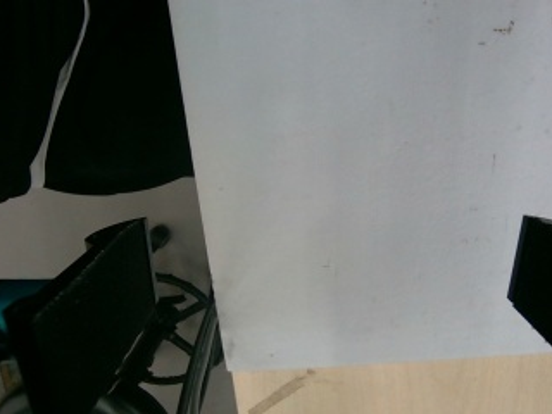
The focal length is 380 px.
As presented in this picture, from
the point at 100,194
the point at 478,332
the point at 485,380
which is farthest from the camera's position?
the point at 100,194

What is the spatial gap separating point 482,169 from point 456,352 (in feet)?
0.554

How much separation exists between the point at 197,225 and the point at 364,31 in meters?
0.835

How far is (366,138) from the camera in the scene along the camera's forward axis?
0.288 metres

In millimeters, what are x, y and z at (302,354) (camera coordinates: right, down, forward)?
(25, 136, 343)

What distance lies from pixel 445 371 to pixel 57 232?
3.412 ft

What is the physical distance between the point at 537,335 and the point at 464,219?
0.443 ft

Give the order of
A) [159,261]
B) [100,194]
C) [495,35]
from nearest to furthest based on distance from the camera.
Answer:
[495,35] < [100,194] < [159,261]

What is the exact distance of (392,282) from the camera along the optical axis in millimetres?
319

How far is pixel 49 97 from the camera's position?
352 millimetres

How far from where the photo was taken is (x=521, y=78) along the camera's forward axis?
270mm

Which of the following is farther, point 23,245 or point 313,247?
point 23,245

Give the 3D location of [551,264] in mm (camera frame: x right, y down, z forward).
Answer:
(62, 13, 82)

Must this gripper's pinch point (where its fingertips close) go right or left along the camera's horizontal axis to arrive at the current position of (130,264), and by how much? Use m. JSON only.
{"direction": "left", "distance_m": 0.047}

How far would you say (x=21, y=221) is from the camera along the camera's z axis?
104.8 centimetres

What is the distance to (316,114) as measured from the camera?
285 mm

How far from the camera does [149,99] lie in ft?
1.253

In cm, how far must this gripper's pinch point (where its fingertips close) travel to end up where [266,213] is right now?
19.8

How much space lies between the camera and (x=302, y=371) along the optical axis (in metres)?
0.363

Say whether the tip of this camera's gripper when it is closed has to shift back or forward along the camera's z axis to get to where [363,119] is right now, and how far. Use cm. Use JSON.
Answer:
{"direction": "forward", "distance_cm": 17.2}

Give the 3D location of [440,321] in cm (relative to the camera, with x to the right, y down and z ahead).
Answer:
(14.7, 10.2, 32.6)

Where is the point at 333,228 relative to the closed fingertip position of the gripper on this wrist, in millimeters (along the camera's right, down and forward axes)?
(35, 9, 197)

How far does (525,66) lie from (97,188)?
44.5 cm

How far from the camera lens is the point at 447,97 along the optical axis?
276 millimetres

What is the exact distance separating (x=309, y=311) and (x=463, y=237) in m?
0.145

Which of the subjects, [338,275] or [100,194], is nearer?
[338,275]
